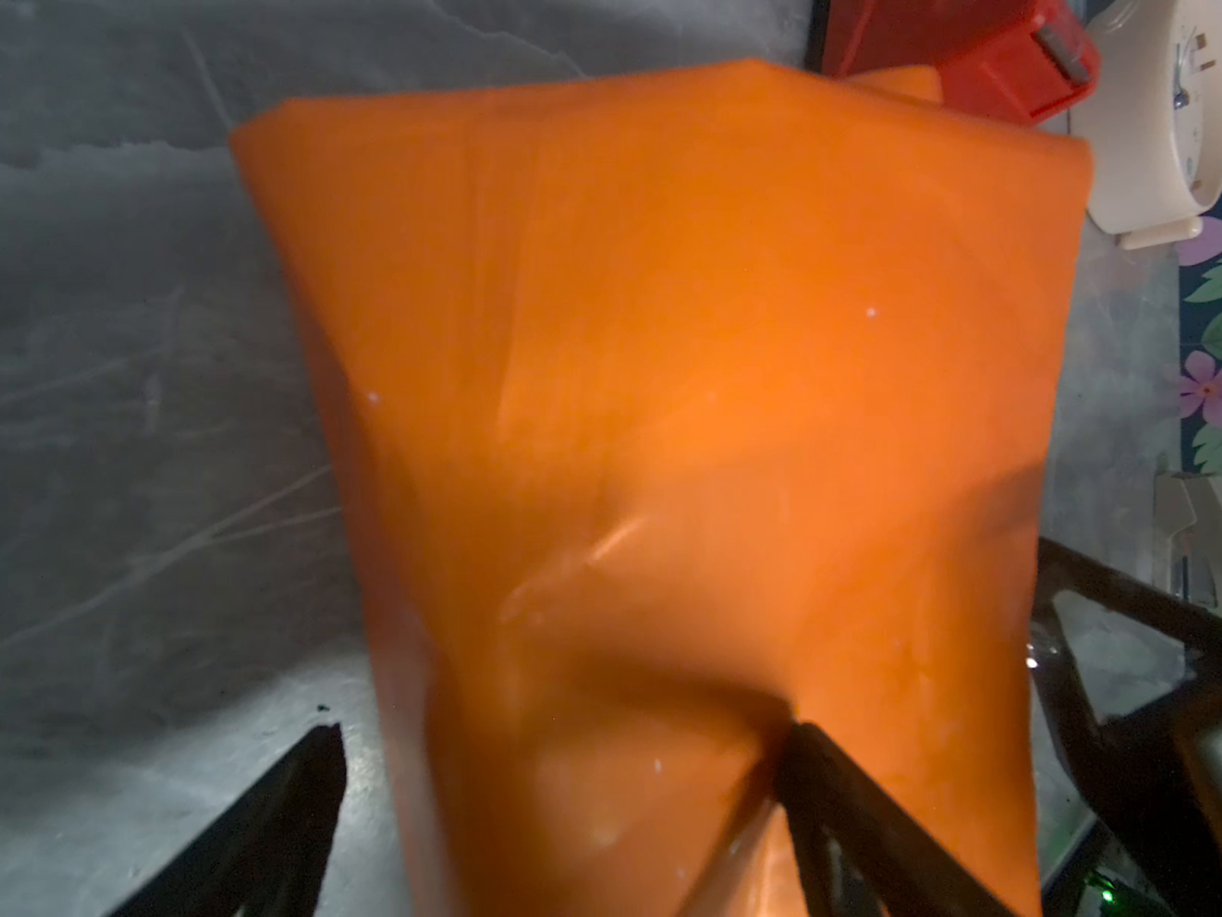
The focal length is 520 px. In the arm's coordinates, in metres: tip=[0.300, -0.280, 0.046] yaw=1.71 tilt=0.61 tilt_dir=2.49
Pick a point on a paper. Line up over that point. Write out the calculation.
Paper: at (656, 357)
Where the gripper would land: (565, 757)
Error right in the image ≈ 0.000 m
Error up in the image ≈ 0.065 m
Image right, in the arm's axes = (cos(yaw), sin(yaw)) = (cos(1.71), sin(1.71)) = (-0.139, 0.990)
Image up, in the arm's axes = (-sin(yaw), cos(yaw)) = (-0.990, -0.139)
Move = error right × image right + error up × image up = 0.000 × (-0.139, 0.990) + 0.065 × (-0.990, -0.139) = (-0.064, -0.009) m
New position = tip + move = (0.300, -0.280) + (-0.064, -0.009) = (0.236, -0.289) m
Distance to move = √((-0.064)² + (-0.009)²) = 0.065 m
Lined up already (within 0.02 m)? 0.065 ≥ 0.02, so no
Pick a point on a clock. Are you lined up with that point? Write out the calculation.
Clock: at (1162, 119)
Where the gripper would land: (565, 757)
Error right in the image ≈ 0.372 m
Error up in the image ≈ 0.210 m
Image right, in the arm's axes = (cos(yaw), sin(yaw)) = (cos(1.71), sin(1.71)) = (-0.139, 0.990)
Image up, in the arm's axes = (-sin(yaw), cos(yaw)) = (-0.990, -0.139)
Move = error right × image right + error up × image up = 0.372 × (-0.139, 0.990) + 0.210 × (-0.990, -0.139) = (-0.260, 0.339) m
New position = tip + move = (0.300, -0.280) + (-0.260, 0.339) = (0.040, 0.059) m
Distance to move = √((-0.260)² + 0.339²) = 0.427 m
Lined up (within 0.02 m)? 0.427 ≥ 0.02, so no
